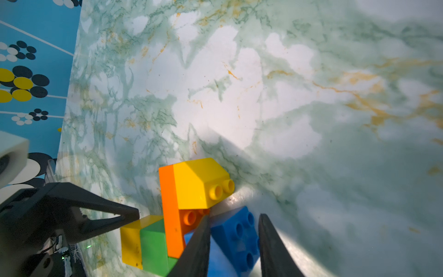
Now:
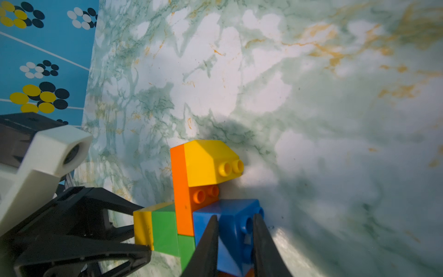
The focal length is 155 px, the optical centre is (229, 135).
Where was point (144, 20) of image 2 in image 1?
[142, 14]
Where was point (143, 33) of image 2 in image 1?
[141, 30]
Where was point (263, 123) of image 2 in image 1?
[284, 169]
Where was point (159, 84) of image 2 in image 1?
[159, 94]
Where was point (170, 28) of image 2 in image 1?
[174, 31]
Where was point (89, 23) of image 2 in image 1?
[73, 0]
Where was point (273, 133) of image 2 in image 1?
[295, 183]
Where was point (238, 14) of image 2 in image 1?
[261, 35]
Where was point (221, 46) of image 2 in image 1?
[237, 68]
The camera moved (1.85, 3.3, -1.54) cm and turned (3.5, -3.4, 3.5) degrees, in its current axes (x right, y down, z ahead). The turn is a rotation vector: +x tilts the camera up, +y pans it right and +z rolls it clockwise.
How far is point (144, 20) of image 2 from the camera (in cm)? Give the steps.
In image 1: (142, 14)
Lens distortion: small, but non-square pixels can throw off triangulation
Depth by eye ≈ 23.1 cm
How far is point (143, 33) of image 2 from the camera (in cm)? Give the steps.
In image 1: (141, 30)
Lens distortion: small, but non-square pixels can throw off triangulation
Depth by eye ≈ 23.0 cm
